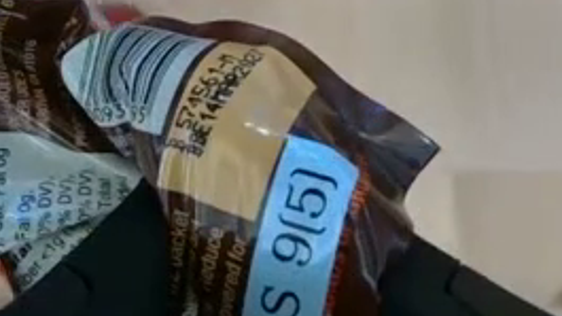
[INFO] point (395, 198) distance to camera: 0.086m
[INFO] Euclidean point (535, 54)–point (384, 232): 0.142m
[INFO] point (223, 194) depth (from camera): 0.083m
[INFO] point (535, 54) depth value: 0.205m
[INFO] viewer distance to point (223, 37): 0.094m
[INFO] farther from viewpoint point (384, 232) vs point (391, 41): point (391, 41)
[INFO] point (153, 272) depth: 0.074m
